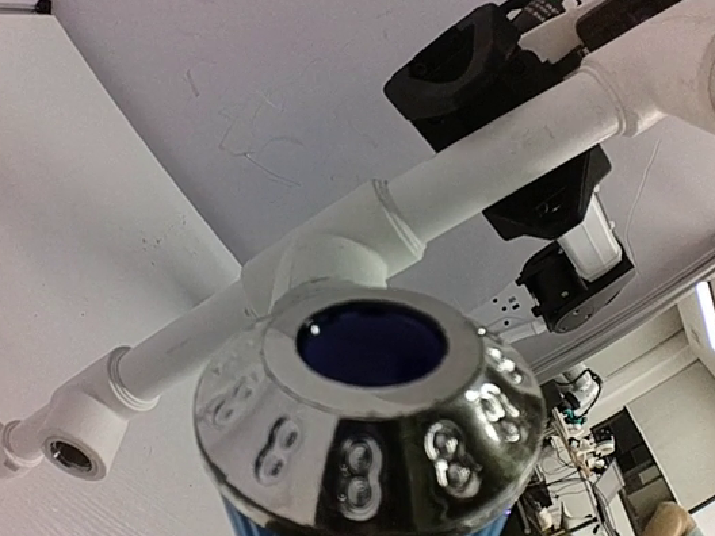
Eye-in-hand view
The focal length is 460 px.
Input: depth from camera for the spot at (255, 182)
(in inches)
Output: It's about 27.5 in away.
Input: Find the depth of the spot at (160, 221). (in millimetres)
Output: Close to 591 mm.
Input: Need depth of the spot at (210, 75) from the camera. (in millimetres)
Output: Maybe 631 mm.
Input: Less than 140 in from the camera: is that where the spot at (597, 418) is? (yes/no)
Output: No
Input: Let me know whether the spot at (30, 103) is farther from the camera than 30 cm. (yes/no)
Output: Yes
